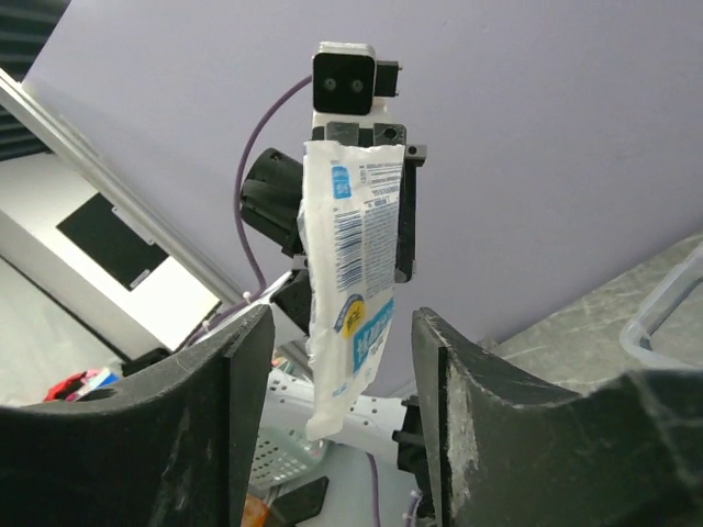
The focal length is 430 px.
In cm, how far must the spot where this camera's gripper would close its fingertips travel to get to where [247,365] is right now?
4.4

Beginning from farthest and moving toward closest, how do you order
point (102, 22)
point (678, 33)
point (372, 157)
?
1. point (102, 22)
2. point (678, 33)
3. point (372, 157)

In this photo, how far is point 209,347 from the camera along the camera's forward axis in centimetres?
10.3

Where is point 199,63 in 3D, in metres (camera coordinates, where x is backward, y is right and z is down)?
(-0.648, -0.243, -0.299)

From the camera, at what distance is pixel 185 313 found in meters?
3.480

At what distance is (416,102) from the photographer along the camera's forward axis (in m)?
0.628

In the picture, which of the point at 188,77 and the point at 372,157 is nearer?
the point at 372,157

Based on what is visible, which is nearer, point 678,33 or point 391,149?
point 391,149

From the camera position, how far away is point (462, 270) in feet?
2.412

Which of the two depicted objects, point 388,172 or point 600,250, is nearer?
point 388,172

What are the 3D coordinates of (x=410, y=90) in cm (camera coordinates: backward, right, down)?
(-62.2, 7.3, -24.5)

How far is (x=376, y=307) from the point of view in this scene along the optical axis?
0.177m

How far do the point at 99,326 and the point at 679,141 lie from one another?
3920mm

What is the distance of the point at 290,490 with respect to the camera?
2.886ft

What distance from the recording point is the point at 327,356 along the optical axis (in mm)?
153

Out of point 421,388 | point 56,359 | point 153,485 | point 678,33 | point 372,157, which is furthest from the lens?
point 56,359

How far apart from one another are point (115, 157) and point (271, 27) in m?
0.362

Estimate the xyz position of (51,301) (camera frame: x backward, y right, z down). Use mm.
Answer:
(-3418, -2469, 328)

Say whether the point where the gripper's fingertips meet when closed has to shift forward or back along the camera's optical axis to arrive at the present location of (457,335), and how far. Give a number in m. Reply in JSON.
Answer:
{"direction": "back", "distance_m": 0.038}

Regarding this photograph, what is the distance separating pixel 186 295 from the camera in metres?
3.483

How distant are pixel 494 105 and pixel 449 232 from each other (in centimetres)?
20.4

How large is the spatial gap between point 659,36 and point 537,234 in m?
0.298

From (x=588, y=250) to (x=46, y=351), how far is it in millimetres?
3807

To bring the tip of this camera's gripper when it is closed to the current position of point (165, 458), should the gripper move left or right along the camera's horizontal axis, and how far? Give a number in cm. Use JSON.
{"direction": "left", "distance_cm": 2.8}

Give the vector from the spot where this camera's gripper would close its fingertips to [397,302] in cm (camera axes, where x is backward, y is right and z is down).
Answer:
(-63.8, 7.1, 6.0)

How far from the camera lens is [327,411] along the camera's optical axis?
160mm

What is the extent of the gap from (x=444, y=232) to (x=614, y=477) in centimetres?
68.6
